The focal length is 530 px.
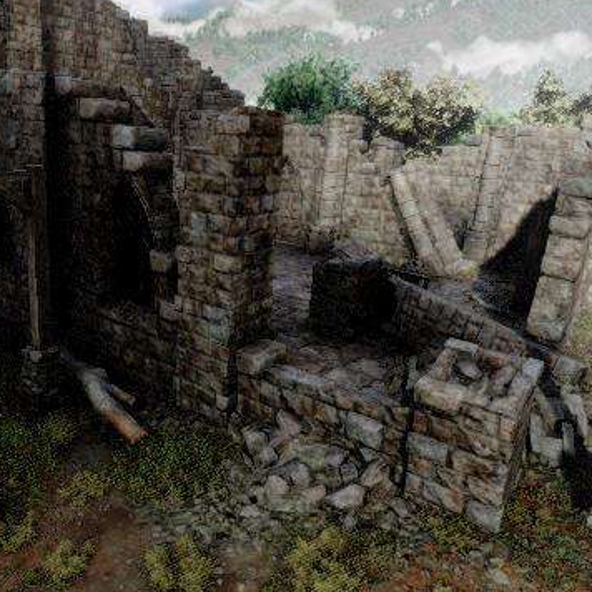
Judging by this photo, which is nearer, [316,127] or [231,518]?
[231,518]

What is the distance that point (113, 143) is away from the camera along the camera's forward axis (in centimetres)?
1039

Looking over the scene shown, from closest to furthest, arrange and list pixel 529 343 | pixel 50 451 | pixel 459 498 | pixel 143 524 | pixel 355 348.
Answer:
1. pixel 143 524
2. pixel 459 498
3. pixel 50 451
4. pixel 529 343
5. pixel 355 348

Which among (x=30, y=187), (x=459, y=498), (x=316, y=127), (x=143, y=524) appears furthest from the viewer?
(x=316, y=127)

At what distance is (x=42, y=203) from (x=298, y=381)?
570 cm

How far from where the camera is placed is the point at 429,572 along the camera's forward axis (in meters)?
6.93

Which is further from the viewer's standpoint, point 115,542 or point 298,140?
point 298,140

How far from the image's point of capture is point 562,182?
506 inches

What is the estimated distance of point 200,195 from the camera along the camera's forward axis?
30.1 feet

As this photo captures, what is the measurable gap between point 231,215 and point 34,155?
579 cm

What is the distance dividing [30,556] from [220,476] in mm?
2849

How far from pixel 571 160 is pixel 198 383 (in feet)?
32.8

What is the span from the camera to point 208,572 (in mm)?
6442

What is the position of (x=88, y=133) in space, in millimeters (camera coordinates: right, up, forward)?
(-4427, 3463, 10819)

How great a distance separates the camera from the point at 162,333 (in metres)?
10.9

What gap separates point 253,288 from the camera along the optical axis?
978cm

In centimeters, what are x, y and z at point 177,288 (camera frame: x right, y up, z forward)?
(-247, 17, 1071)

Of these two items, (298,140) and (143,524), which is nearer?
(143,524)

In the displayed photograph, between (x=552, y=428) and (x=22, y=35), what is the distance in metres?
21.7

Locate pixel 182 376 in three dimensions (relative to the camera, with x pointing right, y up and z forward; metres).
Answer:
(-2.27, -1.57, 10.34)

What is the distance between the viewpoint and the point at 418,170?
72.6 ft

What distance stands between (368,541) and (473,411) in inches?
86.4

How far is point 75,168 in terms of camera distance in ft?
37.0
